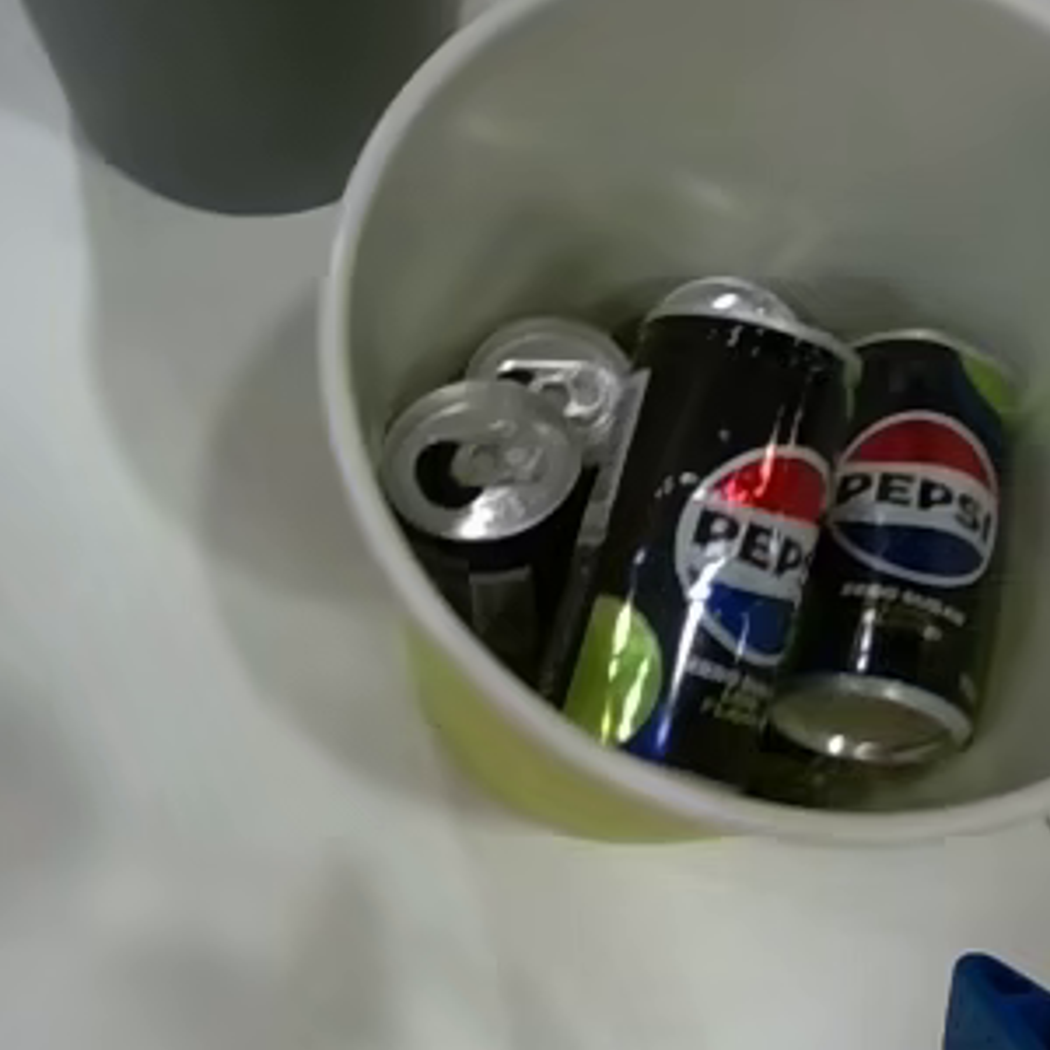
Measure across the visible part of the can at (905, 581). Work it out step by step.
Physical span ≈ 11.4 cm
Edge pixels: (864, 761), (962, 342)
Span in pixels = √((962 − 864)² + (761 − 342)²) = 430 px
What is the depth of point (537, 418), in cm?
36.1
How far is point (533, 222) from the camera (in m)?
0.384
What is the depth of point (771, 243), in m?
0.408
